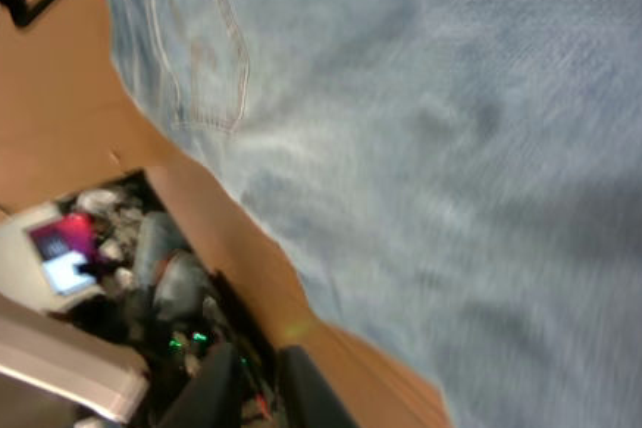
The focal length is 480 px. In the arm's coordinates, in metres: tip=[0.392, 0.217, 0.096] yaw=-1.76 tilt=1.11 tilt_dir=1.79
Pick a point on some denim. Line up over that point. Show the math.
Denim: pixel (442, 94)
Where the gripper would land: (602, 188)
Offset right in the image ≈ -0.061 m
Offset up in the image ≈ -0.006 m (as if seen from straight overhead; perspective puts the point's pixel above the landing spot)
Image right, in the arm's axes = (cos(yaw), sin(yaw)) = (cos(-1.76), sin(-1.76)) = (-0.188, -0.982)
Image up, in the arm's axes = (-sin(yaw), cos(yaw)) = (0.982, -0.188)
Move = offset right * image right + offset up * image up = -0.061 * (-0.188, -0.982) + (-0.006) * (0.982, -0.188) = (0.006, 0.061) m
New position = tip + move = (0.392, 0.217) + (0.006, 0.061) = (0.398, 0.278) m
Distance to move = sqrt(0.006^2 + 0.061^2) = 0.061 m
Lined up before moving (within 0.02 m)? 0.061 >= 0.02, so no
